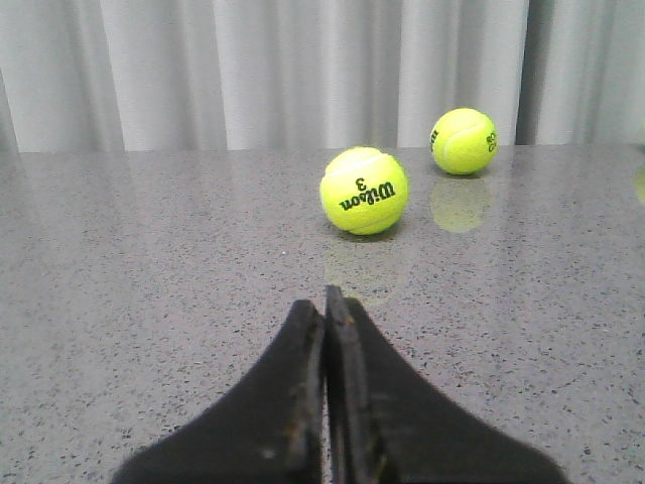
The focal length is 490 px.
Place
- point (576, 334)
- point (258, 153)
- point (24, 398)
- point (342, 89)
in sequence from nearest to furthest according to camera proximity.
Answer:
point (24, 398)
point (576, 334)
point (342, 89)
point (258, 153)

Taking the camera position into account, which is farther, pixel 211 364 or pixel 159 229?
pixel 159 229

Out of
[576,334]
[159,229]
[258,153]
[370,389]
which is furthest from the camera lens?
[258,153]

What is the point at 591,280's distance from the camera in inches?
12.52

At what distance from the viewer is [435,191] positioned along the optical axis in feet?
1.639

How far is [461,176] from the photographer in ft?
1.773

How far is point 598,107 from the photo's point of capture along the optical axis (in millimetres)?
647

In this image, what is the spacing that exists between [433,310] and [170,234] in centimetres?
24.7

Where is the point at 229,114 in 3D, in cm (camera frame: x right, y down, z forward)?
(-12.8, -14.3, 67.3)

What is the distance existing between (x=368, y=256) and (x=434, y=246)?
0.053 meters

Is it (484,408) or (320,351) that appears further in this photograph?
(484,408)

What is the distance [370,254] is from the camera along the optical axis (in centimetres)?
37.4

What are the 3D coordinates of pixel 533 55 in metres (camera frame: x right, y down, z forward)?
(0.261, -0.203, 0.619)

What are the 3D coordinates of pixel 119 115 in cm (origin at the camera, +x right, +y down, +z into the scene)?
(-29.0, -14.8, 70.7)

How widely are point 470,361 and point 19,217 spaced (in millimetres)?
461

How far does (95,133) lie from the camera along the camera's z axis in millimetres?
738

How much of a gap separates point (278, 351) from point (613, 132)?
0.695 metres

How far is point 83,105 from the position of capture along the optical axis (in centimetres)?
71.8

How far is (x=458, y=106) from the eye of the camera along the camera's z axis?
2.135 feet

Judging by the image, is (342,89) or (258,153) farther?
(258,153)

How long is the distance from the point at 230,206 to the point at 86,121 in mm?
370

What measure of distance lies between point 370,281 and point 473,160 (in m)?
0.243

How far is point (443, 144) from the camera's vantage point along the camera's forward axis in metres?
0.517
